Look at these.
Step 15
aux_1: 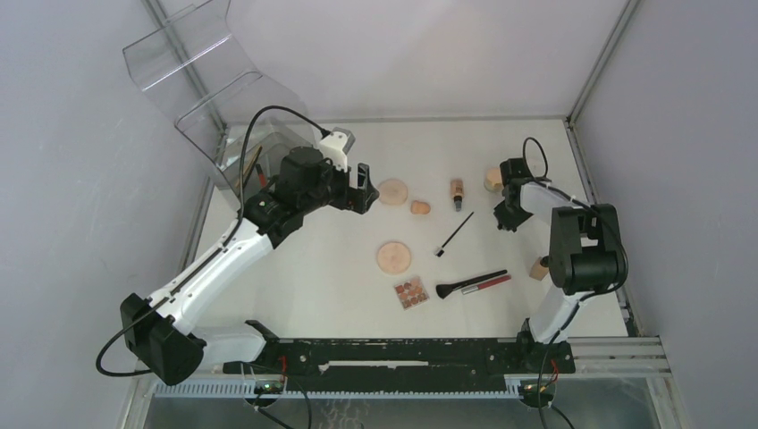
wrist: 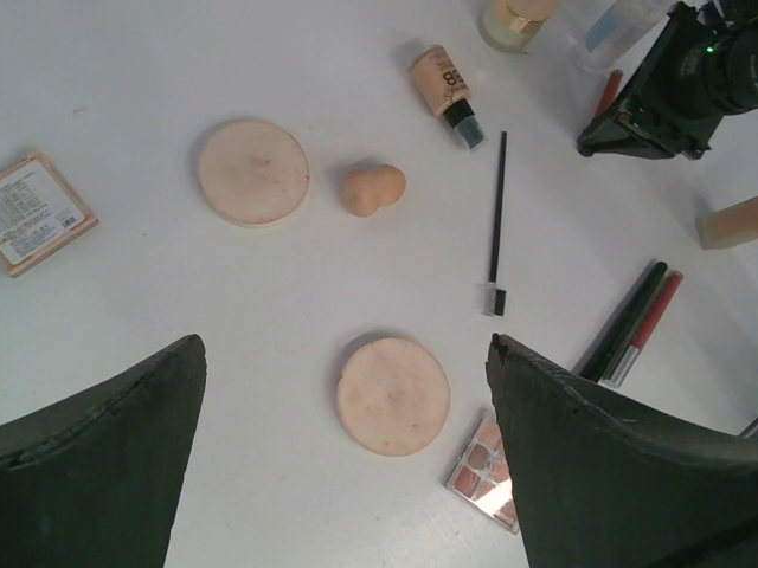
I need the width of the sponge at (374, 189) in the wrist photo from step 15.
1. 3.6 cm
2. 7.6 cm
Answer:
1
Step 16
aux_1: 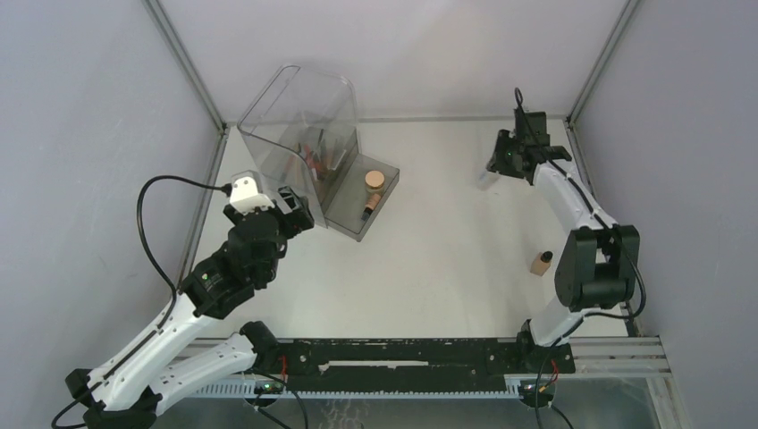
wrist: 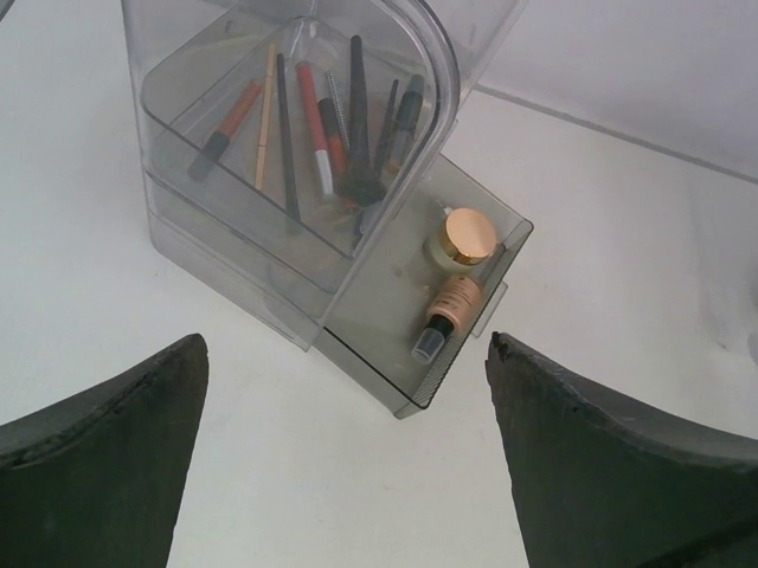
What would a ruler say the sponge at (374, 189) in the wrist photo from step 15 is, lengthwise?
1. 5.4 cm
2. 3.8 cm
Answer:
1
